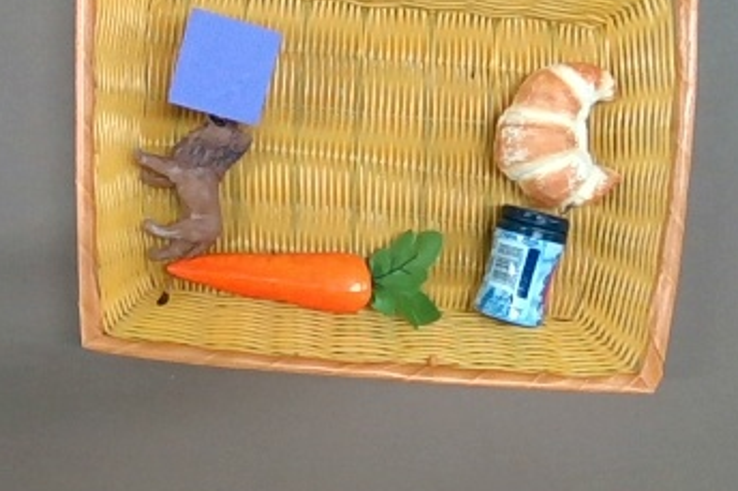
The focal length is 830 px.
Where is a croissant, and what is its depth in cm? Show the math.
Position in the image: (541, 131)
Edge pixels: (552, 65), (558, 209)
Size in the image = √((558 - 552)² + (209 - 65)²) = 144 px
True size ≈ 9.7 cm
Depth = focal length · true size / size in the image = 830 · 9.7 / 144 = 55.9 cm
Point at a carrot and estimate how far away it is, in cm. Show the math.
Position in the image: (333, 281)
Edge pixels: (183, 278), (423, 278)
Size in the image = 423 - 183 = 240 px
True size ≈ 16.9 cm
Depth = focal length · true size / size in the image = 830 · 16.9 / 240 = 58.4 cm
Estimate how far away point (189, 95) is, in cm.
52.5
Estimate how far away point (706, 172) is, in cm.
60.1
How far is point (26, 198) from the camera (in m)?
0.603
